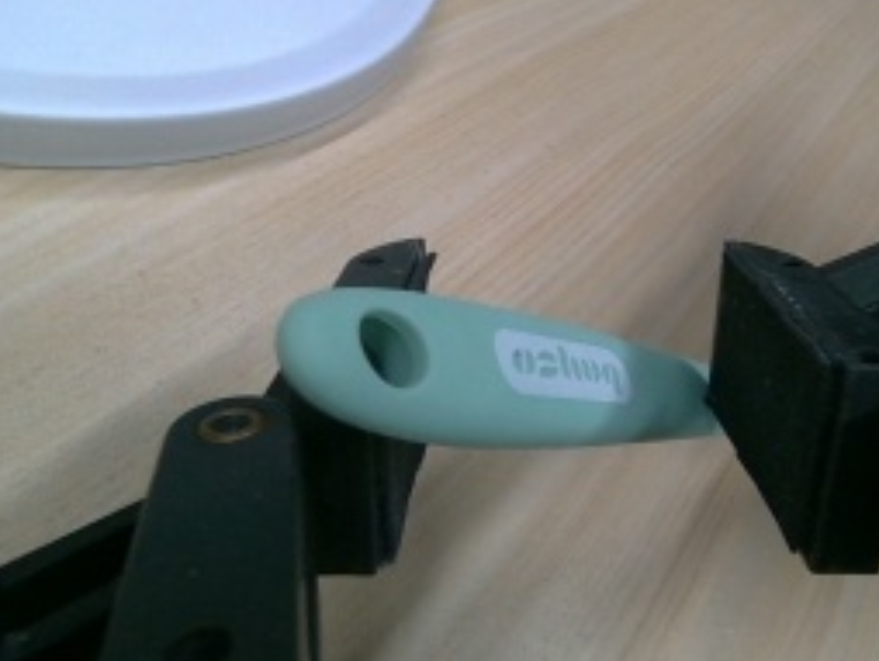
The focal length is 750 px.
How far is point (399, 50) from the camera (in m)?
0.18
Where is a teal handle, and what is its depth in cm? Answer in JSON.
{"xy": [437, 368], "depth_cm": 7.7}
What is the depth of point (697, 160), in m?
0.23
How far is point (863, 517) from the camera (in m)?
0.08
